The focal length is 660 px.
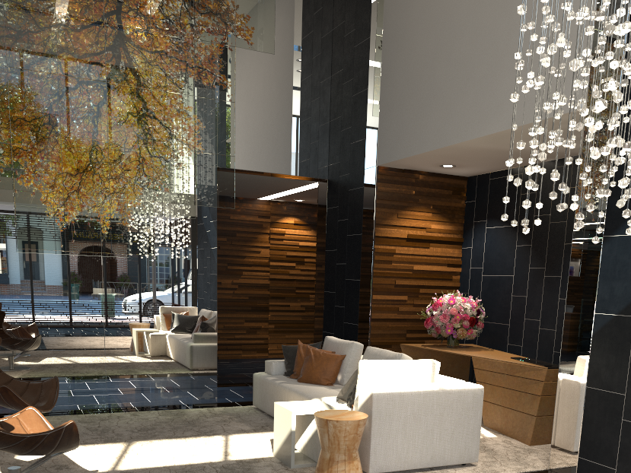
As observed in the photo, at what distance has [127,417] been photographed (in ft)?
21.5

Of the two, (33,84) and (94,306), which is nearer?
(33,84)

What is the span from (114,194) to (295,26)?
3.44 m

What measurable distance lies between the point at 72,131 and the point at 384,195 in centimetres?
343

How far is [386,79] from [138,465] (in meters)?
5.20

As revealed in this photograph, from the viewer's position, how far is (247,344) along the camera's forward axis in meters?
11.9

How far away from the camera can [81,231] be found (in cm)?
721

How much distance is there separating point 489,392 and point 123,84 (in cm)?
494

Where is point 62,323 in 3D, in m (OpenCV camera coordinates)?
(-3.01, 1.02, 7.92)

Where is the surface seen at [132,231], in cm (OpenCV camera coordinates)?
(-196, -3, 742)

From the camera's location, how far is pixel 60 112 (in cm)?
722

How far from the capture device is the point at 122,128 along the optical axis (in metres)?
7.45

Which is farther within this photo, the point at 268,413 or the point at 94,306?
the point at 94,306

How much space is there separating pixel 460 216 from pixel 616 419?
4.38 metres

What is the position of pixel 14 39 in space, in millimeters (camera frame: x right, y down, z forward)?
(-2862, -1794, 7105)

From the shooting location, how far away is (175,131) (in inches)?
302

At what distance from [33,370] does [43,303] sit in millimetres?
798

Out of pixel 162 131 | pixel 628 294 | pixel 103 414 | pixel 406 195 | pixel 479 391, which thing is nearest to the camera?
pixel 628 294

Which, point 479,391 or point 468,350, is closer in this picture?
point 479,391

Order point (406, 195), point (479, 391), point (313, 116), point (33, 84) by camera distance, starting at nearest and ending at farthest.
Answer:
point (479, 391) < point (33, 84) < point (406, 195) < point (313, 116)

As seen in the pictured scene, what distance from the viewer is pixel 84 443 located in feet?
17.9

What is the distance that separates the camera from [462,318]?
7.36 meters

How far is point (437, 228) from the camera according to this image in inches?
333
